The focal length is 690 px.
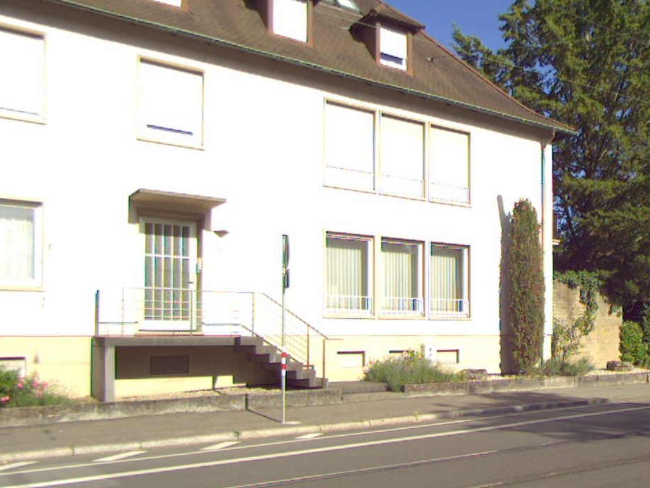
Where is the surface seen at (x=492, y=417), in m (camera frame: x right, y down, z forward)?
(2.97, 2.96, 11.94)

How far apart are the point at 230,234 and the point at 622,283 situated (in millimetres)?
13914

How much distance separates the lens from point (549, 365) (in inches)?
753

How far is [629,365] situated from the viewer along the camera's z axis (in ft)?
69.3

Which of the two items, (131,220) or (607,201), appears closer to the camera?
(131,220)

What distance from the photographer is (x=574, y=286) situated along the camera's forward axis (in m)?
22.5

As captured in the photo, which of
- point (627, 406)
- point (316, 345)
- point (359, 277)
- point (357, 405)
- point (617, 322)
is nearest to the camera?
point (627, 406)

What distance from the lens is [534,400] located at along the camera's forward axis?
1440 cm

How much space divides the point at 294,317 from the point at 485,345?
597 cm

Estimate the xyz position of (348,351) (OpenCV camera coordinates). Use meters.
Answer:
(0.60, 2.59, 17.63)

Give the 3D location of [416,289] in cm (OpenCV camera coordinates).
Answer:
(246, 114, 1865)

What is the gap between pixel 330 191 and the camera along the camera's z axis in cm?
1761

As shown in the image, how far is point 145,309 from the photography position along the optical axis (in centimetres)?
1560

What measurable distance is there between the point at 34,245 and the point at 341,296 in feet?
22.4

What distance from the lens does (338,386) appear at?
15569 millimetres

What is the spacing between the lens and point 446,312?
61.7ft

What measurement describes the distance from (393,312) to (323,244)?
8.05ft

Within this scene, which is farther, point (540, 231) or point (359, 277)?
point (540, 231)

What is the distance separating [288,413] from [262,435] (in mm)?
1947

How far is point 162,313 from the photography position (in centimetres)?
1579

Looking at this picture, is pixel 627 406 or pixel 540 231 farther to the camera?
pixel 540 231

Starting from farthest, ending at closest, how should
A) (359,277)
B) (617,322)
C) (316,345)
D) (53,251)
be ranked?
(617,322) > (359,277) > (316,345) > (53,251)

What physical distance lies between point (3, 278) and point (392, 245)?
29.3 ft
